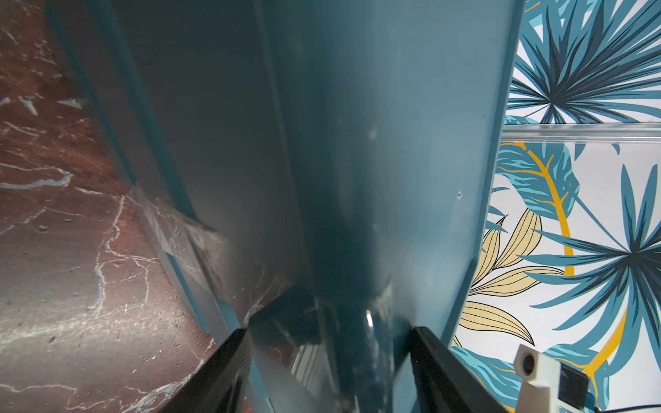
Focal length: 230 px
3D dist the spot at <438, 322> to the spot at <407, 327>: 56 mm
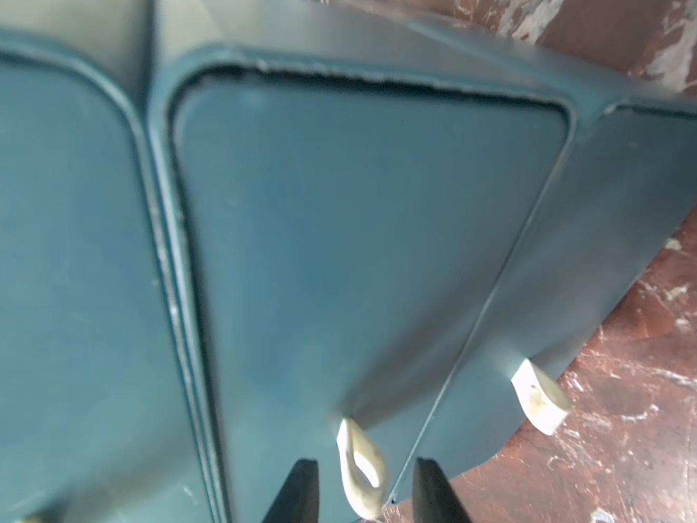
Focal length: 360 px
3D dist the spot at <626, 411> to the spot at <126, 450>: 173 mm
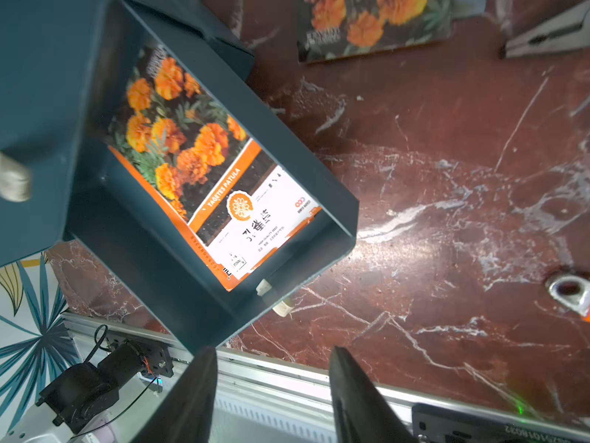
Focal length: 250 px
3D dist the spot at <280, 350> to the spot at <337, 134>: 280 mm
